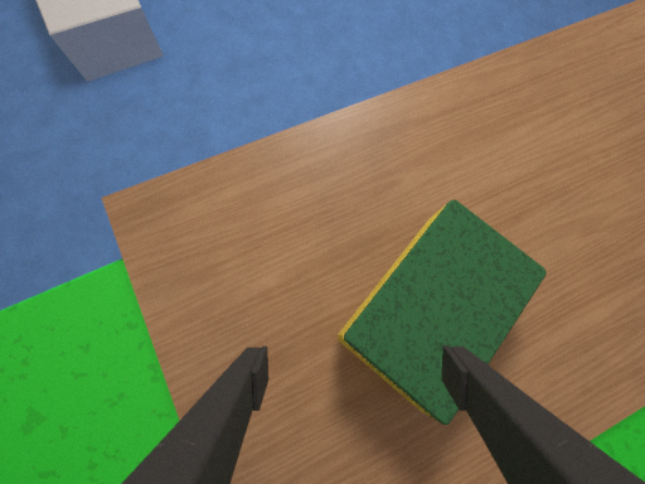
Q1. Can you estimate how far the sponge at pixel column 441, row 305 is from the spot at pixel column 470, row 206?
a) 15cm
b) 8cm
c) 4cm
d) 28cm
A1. b

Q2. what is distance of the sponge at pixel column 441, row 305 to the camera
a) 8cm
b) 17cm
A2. b

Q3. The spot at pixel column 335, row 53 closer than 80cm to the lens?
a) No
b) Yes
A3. a

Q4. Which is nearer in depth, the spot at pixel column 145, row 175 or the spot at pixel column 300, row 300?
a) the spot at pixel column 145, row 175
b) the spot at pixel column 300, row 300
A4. b

